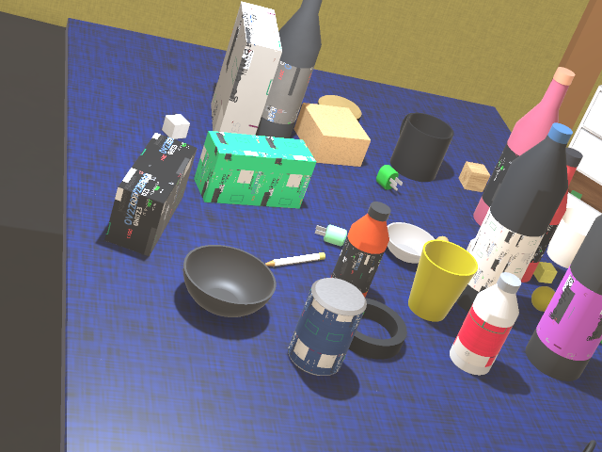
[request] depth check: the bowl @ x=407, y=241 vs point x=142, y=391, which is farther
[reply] the bowl @ x=407, y=241
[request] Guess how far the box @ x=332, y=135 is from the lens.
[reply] about 1.85 m
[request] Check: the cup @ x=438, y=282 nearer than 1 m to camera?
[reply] no
